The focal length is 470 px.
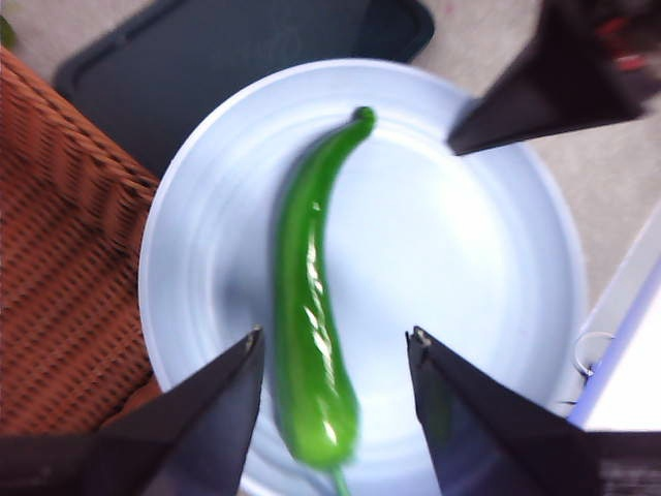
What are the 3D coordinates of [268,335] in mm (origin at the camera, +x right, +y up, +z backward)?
(-33, -40, -218)

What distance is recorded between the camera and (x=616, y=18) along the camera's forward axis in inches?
7.01

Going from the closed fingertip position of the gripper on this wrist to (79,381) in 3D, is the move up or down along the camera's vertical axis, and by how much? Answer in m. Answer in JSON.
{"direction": "down", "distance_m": 0.050}

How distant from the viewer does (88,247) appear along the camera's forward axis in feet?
0.959

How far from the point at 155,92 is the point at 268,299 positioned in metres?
0.200

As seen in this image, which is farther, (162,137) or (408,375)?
(162,137)

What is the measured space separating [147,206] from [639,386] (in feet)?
1.221

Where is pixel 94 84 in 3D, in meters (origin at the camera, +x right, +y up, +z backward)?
(-0.168, 0.114, -0.325)

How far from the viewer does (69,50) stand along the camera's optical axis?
1.088ft

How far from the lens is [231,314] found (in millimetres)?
215

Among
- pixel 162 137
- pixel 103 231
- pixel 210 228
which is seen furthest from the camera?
pixel 162 137

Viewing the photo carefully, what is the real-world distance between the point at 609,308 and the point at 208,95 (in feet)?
1.149

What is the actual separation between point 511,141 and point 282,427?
6.56 inches

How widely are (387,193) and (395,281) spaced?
0.046 metres

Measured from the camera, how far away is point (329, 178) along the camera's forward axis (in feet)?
0.714

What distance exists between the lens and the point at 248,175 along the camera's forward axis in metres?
0.221

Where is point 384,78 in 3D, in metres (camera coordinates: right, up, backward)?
(0.022, 0.082, -0.226)

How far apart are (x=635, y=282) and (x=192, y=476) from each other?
0.406 m

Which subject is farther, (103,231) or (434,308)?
(103,231)

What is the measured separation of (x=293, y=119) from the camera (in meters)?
0.223

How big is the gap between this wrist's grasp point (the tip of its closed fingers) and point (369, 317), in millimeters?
99

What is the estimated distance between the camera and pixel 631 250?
39.4 cm

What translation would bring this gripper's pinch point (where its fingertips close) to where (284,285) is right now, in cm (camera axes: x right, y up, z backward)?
(-2.4, 1.1, -7.4)

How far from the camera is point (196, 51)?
1.148 ft

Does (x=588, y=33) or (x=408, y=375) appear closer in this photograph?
(x=588, y=33)

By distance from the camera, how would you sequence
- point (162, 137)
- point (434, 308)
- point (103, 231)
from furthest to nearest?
point (162, 137), point (103, 231), point (434, 308)

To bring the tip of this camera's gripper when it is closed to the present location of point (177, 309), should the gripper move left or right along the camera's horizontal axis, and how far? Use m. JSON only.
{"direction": "left", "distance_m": 0.066}
